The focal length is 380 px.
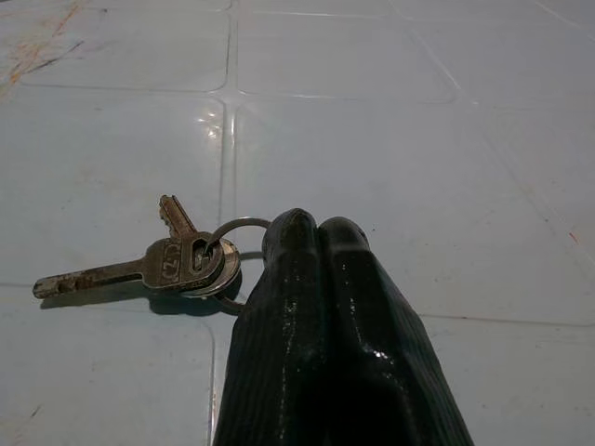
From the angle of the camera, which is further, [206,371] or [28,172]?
[28,172]

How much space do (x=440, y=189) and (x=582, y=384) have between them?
0.07 meters

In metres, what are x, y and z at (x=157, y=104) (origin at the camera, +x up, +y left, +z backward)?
(0.051, 0.061, -0.170)

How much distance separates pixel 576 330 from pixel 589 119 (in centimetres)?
11.3

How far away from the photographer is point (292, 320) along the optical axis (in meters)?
0.06

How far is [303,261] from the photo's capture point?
0.245 feet

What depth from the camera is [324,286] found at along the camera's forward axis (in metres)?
0.07

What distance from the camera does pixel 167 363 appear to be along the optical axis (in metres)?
0.09

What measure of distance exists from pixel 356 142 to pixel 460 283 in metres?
0.07

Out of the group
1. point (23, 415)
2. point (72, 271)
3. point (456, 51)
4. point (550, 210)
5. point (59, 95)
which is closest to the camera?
point (23, 415)

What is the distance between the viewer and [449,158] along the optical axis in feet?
0.48

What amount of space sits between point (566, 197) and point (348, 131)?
8.3 centimetres

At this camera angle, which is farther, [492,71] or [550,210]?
[492,71]

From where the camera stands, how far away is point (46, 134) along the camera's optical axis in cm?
15.5

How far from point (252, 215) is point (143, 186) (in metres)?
0.04

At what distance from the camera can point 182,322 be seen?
98mm

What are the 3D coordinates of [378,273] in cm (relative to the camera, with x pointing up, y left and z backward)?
(-1.1, -1.6, -7.4)

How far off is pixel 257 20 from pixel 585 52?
7.45 inches

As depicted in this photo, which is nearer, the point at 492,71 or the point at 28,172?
the point at 28,172

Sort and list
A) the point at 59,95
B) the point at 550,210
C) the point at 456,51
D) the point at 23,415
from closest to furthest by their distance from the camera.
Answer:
the point at 23,415, the point at 550,210, the point at 59,95, the point at 456,51

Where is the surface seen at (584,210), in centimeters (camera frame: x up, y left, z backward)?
(0.2, -9.9, -12.9)

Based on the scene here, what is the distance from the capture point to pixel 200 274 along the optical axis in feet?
0.33

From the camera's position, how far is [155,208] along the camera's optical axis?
0.13 metres
